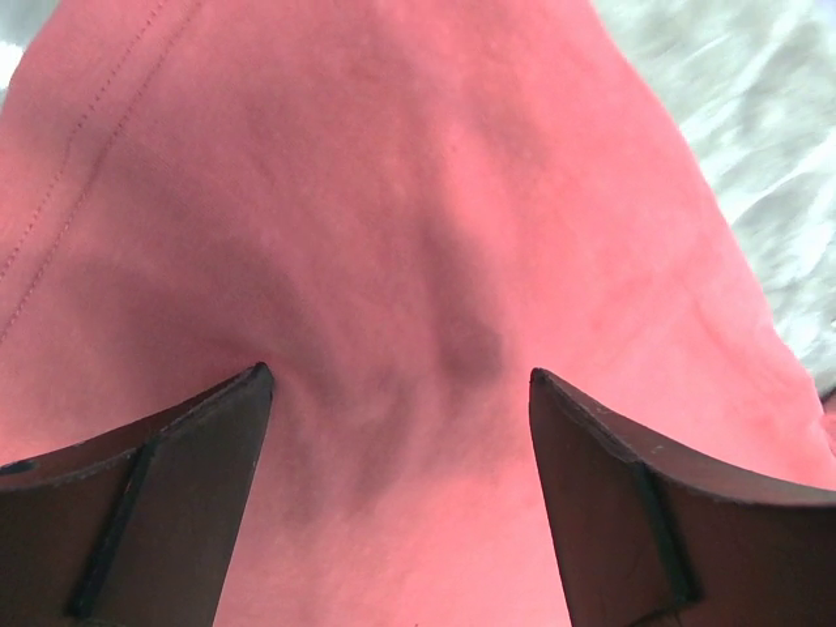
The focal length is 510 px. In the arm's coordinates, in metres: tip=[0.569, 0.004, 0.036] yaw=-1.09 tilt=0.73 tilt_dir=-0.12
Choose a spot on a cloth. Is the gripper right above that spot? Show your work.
Cloth: pixel (405, 203)
Where the gripper would land: (378, 362)
Offset right in the image ≈ 0.008 m
Offset up in the image ≈ 0.049 m
Image right, in the arm's axes = (cos(yaw), sin(yaw)) = (cos(-1.09), sin(-1.09)) = (0.462, -0.887)
Image up, in the arm's axes = (-sin(yaw), cos(yaw)) = (0.887, 0.462)
Move = offset right × image right + offset up × image up = 0.008 × (0.462, -0.887) + 0.049 × (0.887, 0.462) = (0.047, 0.016) m
New position = tip + move = (0.569, 0.004) + (0.047, 0.016) = (0.616, 0.020) m
Length of the move = √(0.047² + 0.016²) = 0.050 m
Lined up (within 0.02 m)? 0.050 ≥ 0.02, so no
